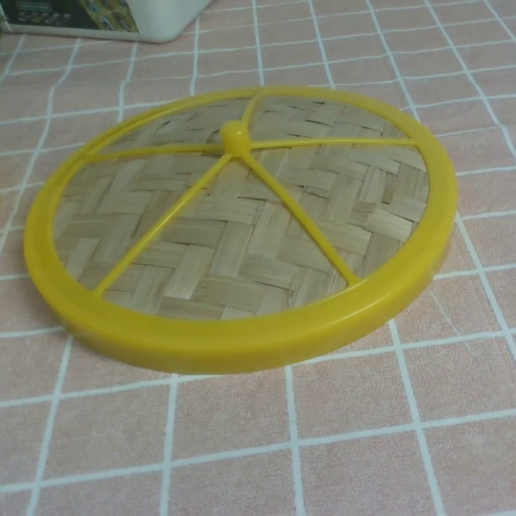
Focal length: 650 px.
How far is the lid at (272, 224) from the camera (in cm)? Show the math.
Real size ≈ 21.3 cm
Edge pixels: (29, 272), (456, 189)
Size in the image = √((456 − 29)² + (272 − 189)²) = 435 px
Depth = focal length × real size ÷ size in the image = 650 × 21.3 ÷ 435 = 31.8 cm
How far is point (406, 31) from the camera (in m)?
0.526
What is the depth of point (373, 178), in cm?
33.9
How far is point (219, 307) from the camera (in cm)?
28.4
